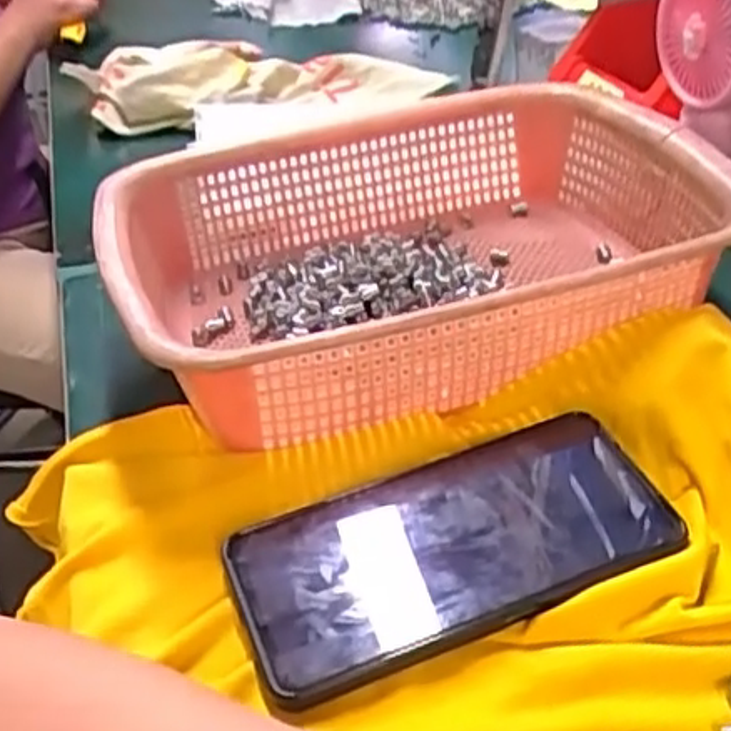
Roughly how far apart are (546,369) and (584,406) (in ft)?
0.076

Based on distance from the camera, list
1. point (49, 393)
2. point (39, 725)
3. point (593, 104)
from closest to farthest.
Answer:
1. point (39, 725)
2. point (593, 104)
3. point (49, 393)

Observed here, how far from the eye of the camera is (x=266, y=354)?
1.188ft

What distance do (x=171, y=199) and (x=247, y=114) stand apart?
27.0 centimetres

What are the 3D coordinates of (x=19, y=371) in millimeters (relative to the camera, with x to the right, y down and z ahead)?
(-372, 6, 1015)

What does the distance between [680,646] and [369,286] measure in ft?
0.759

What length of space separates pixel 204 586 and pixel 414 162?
0.988ft

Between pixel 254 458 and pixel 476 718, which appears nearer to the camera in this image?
pixel 476 718

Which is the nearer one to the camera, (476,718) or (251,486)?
(476,718)

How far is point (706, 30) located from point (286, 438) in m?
0.315

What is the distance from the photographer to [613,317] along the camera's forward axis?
0.416 m

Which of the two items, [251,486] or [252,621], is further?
[251,486]

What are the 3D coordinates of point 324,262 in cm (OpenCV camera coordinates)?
(-2.2, -5.5, 51.0)

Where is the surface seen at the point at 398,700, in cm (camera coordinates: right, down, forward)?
(1.1, 11.2, 31.6)

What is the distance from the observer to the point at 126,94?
757 mm

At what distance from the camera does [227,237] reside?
1.818 ft

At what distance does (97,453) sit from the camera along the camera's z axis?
0.427 metres

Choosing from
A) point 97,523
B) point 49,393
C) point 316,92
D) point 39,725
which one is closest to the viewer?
point 39,725

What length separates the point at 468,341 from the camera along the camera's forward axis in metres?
0.397

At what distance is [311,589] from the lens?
344 millimetres

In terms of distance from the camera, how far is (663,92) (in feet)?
1.953

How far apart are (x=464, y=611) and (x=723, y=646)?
0.289 ft

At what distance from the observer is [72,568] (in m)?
0.371
